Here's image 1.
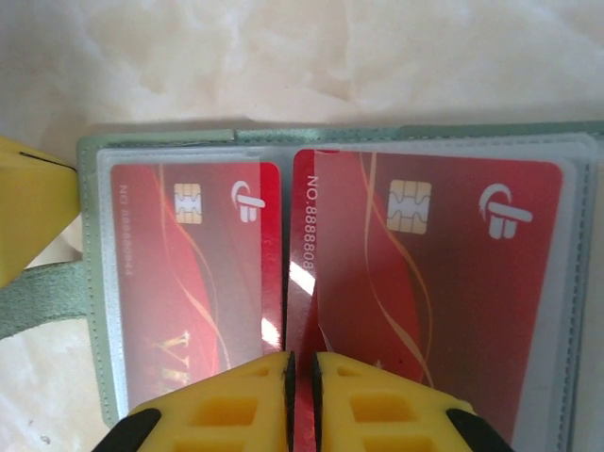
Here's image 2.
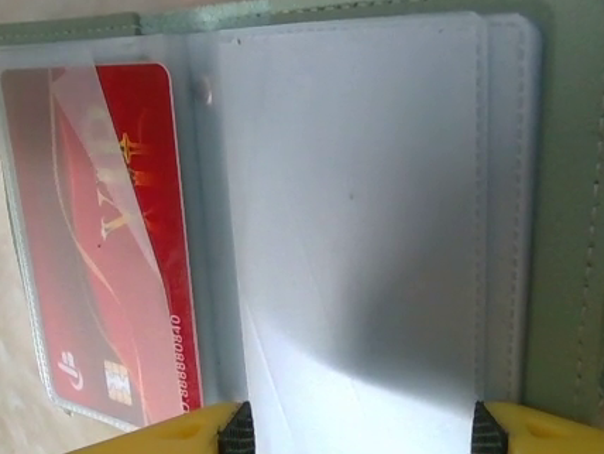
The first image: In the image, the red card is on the left.
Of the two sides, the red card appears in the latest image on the left.
